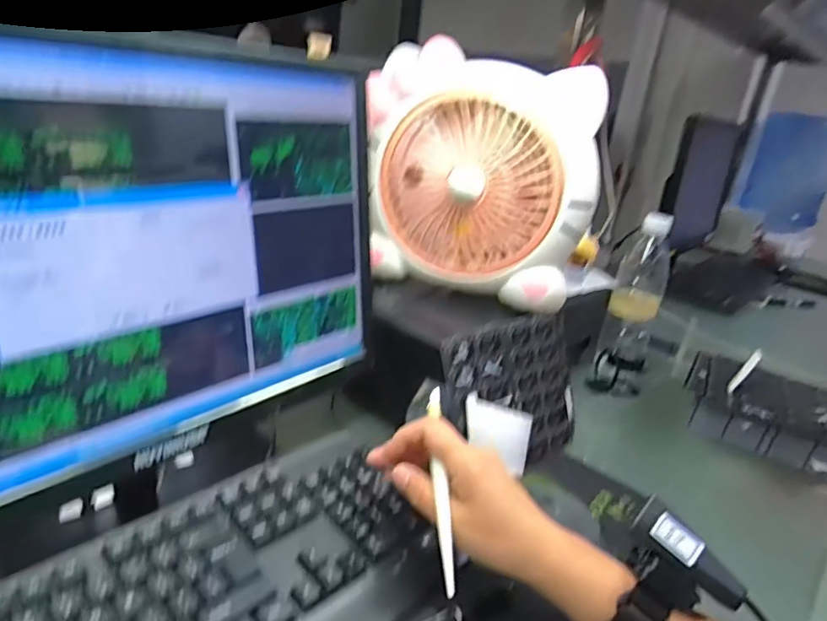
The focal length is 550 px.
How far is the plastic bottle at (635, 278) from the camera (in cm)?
73.8
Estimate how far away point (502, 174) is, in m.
0.55
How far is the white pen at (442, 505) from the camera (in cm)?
38.2
